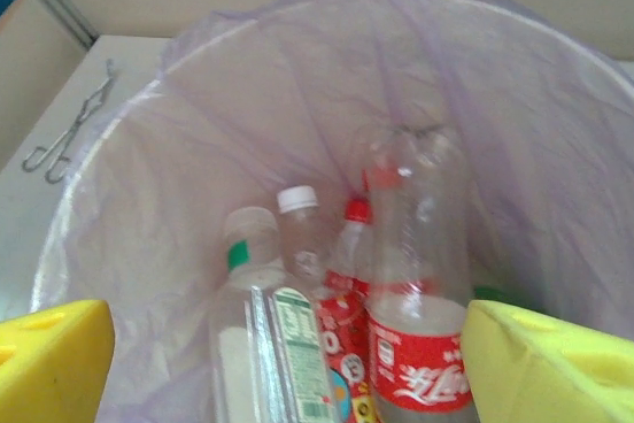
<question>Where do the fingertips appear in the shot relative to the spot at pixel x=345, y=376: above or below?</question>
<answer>above</answer>
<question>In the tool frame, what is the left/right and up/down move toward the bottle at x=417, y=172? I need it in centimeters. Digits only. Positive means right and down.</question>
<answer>7.7, 5.3</answer>
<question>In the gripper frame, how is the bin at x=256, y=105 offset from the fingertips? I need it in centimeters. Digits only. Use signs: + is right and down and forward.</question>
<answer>-1.9, 2.4, 20.3</answer>
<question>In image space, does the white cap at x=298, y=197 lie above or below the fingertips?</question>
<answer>above</answer>
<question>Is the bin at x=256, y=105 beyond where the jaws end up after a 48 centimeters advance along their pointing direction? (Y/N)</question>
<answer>N</answer>
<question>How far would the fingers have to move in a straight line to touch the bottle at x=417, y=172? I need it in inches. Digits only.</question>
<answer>7.5</answer>
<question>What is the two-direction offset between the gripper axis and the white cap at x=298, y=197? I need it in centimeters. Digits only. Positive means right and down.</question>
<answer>0.9, 10.7</answer>
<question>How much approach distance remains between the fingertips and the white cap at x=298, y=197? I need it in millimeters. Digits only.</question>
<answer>229</answer>
